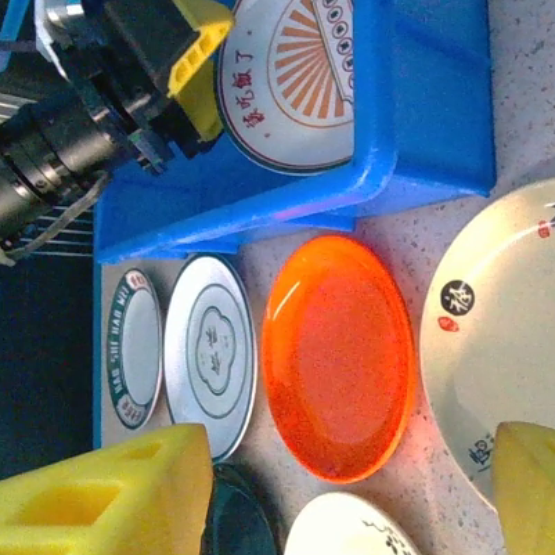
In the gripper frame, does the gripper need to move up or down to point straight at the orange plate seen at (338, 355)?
Move down.
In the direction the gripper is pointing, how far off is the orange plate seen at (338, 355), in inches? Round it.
Around 9 in forward.
